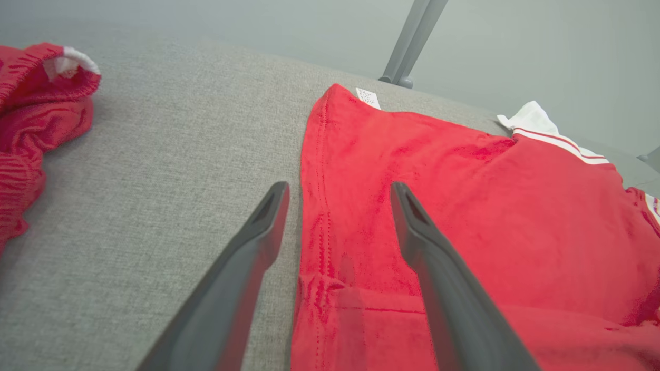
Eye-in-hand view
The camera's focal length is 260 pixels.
| the hem at column 317, row 205 distance to camera | 16.4 cm. |
| the spot at column 129, row 203 distance to camera | 14.9 cm. |
| the spot at column 284, row 138 distance to camera | 21.0 cm. |
| the spot at column 535, row 93 distance to camera | 67.1 cm. |
| the spot at column 477, row 90 distance to camera | 67.1 cm. |
| the spot at column 403, row 105 distance to camera | 30.1 cm. |
| the spot at column 561, row 121 depth from viewpoint | 74.0 cm. |
